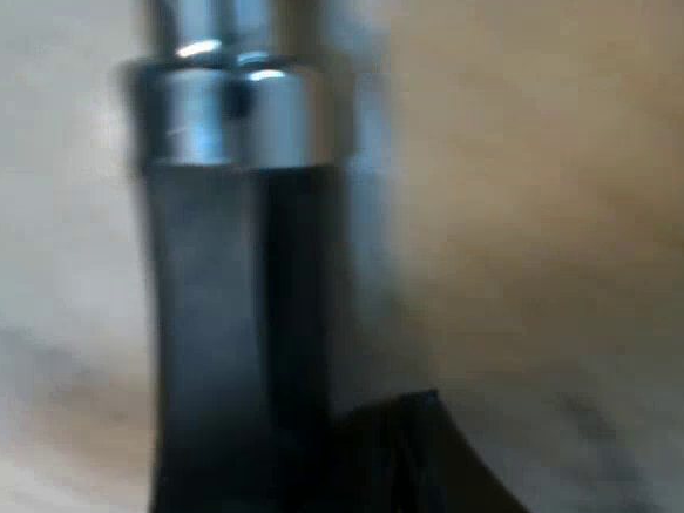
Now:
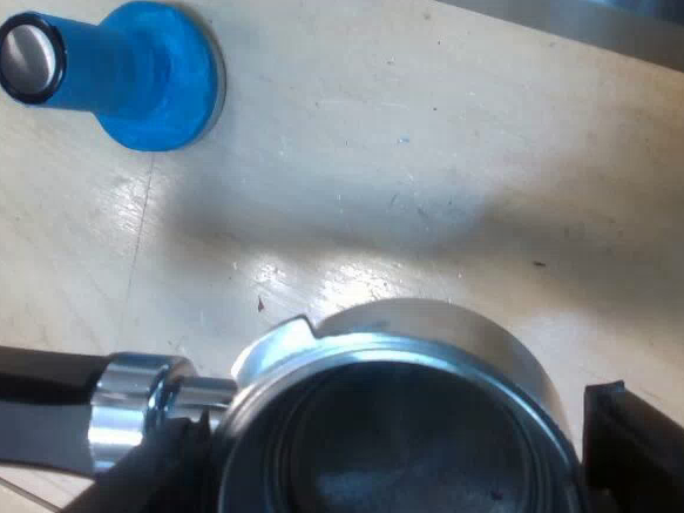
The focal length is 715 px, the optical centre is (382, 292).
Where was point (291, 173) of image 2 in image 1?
out of view
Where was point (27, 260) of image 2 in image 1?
out of view
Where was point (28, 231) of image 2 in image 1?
out of view
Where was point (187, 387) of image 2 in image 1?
moved
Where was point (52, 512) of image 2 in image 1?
out of view
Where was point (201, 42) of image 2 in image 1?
out of view
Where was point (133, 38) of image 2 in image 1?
out of view
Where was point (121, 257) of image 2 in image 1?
out of view
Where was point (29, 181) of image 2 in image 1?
out of view
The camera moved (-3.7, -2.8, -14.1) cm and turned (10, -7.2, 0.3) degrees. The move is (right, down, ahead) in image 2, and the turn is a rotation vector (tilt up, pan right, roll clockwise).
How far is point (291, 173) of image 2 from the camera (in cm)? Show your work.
Same point in image 1: out of view, so can't triangulate
Depth by eye ≈ 25.3 cm
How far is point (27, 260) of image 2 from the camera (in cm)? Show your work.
Same point in image 1: out of view, so can't triangulate
Depth by eye ≈ 28.9 cm
